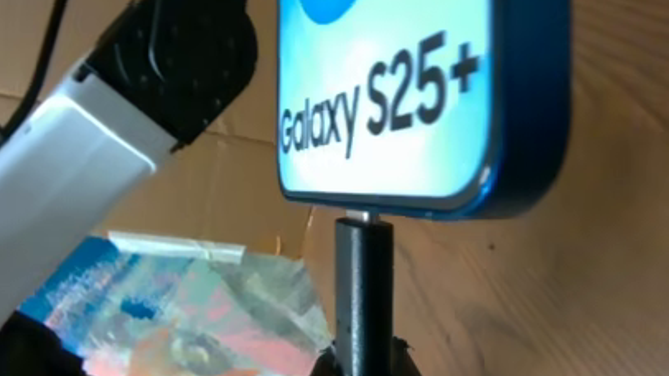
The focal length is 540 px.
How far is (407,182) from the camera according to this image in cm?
6.9

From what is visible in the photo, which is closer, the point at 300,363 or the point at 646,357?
the point at 646,357

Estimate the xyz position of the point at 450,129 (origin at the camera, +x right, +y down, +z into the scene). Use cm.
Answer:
(1.4, -0.7, 6.2)

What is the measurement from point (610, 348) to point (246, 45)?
0.946 ft

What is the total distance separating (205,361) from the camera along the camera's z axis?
3.440 feet

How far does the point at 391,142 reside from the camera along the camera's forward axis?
73 mm

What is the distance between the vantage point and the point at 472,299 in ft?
1.57

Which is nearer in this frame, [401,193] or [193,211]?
[401,193]

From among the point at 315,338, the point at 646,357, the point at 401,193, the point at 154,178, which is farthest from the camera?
the point at 315,338

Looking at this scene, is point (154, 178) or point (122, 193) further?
point (154, 178)

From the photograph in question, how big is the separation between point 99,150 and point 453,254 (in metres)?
0.36

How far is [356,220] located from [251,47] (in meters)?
0.17

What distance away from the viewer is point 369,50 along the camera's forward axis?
7.9 cm

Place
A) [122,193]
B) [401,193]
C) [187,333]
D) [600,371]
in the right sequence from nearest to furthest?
[401,193] < [122,193] < [600,371] < [187,333]

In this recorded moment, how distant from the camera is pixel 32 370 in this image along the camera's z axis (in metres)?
0.32

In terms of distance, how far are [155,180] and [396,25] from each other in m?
0.86

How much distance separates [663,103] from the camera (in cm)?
32.8

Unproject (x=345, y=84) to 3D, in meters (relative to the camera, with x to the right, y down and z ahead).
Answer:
(0.002, -0.016, 0.086)

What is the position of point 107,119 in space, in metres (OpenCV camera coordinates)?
(-0.098, -0.029, 0.233)

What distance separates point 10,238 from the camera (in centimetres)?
24.9

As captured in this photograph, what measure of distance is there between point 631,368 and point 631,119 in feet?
0.52

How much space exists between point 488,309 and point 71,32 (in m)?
0.67

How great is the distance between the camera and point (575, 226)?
14.92 inches
